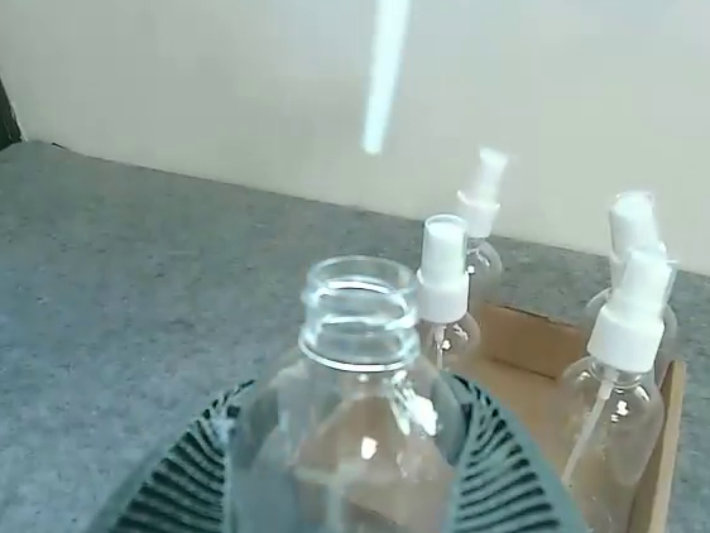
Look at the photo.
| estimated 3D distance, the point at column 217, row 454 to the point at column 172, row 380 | 28.0 centimetres |
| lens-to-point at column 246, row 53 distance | 50.5 centimetres |
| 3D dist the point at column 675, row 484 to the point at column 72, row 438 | 32.1 centimetres |
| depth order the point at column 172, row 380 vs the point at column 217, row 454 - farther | the point at column 172, row 380 |
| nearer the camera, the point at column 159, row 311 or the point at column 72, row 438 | the point at column 72, row 438 |
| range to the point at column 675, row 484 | 27.9 centimetres |
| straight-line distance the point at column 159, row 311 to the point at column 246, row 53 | 23.9 centimetres |
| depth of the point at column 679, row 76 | 37.1 centimetres |
